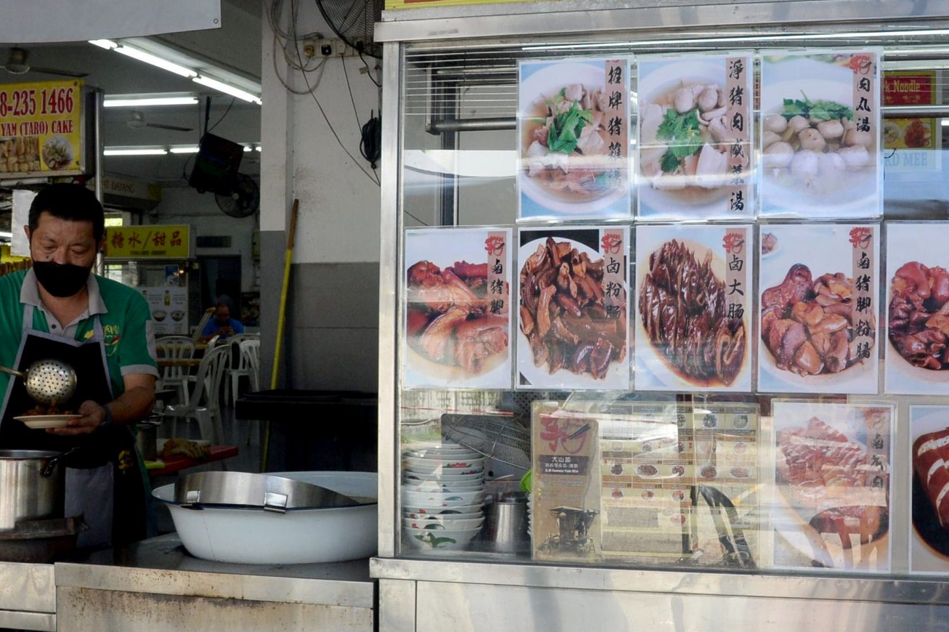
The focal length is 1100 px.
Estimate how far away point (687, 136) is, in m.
2.441
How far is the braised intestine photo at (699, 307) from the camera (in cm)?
242.4
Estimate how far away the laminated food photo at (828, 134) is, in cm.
238.1
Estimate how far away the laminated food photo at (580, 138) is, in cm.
249.8
